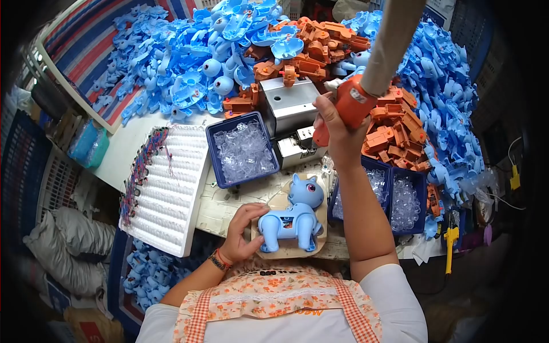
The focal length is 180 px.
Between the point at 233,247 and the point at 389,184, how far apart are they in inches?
14.95

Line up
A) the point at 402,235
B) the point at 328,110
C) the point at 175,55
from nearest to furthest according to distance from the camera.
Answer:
1. the point at 328,110
2. the point at 402,235
3. the point at 175,55

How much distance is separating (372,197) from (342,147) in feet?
0.341

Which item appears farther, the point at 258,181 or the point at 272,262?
the point at 258,181

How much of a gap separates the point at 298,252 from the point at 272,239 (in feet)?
0.271

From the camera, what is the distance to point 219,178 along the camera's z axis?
38.6cm

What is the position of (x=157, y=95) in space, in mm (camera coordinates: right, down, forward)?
(-432, -283, 568)

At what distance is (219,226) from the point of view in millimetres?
394

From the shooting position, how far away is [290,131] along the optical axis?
390 millimetres

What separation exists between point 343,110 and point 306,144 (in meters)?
0.194

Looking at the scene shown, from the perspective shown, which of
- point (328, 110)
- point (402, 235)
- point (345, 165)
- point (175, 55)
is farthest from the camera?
point (175, 55)

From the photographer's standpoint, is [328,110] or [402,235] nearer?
[328,110]

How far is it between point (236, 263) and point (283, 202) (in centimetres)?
18.9

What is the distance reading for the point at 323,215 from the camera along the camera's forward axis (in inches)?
13.71

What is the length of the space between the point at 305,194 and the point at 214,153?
0.227 metres

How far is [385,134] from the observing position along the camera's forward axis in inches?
15.48

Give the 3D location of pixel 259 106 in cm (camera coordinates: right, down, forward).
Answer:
(-1.4, -16.0, 45.7)

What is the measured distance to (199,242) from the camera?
2.533 ft

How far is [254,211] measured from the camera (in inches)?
12.91

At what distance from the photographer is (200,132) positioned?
475 millimetres

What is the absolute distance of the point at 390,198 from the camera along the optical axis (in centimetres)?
32.9

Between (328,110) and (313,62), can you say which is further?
(313,62)

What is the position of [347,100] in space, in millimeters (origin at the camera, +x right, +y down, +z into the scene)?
(93, -73, 174)
